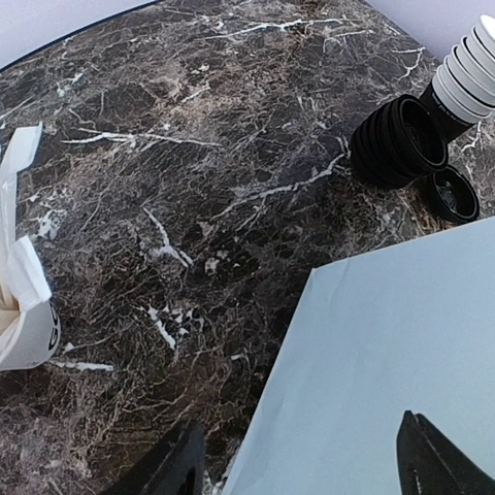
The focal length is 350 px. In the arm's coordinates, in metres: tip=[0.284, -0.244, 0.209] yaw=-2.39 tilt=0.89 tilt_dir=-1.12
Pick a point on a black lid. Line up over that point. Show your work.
Black lid: at (452, 195)
Going straight down, the gripper lands at: (218, 409)
Offset right in the picture ≈ 0.286 m
Offset up in the picture ≈ 0.253 m
Picture right, in the arm's axes = (cos(yaw), sin(yaw)) = (cos(-2.39), sin(-2.39)) = (-0.731, -0.683)
Picture up, in the arm's axes = (-sin(yaw), cos(yaw)) = (0.683, -0.731)
Move = offset right × picture right + offset up × picture up = 0.286 × (-0.731, -0.683) + 0.253 × (0.683, -0.731) = (-0.036, -0.380) m
New position = tip + move = (0.284, -0.244) + (-0.036, -0.380) = (0.248, -0.624) m
Distance to move = √((-0.036)² + (-0.380)²) = 0.382 m
Lined up to begin with (within 0.02 m)? 0.382 ≥ 0.02, so no
